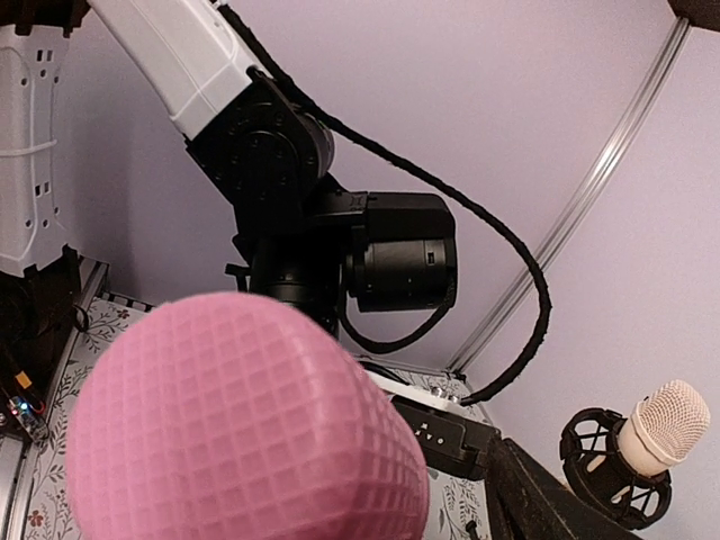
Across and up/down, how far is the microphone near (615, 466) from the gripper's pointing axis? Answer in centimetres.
Right: 15 cm, down: 10 cm
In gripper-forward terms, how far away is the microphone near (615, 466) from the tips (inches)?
2 in
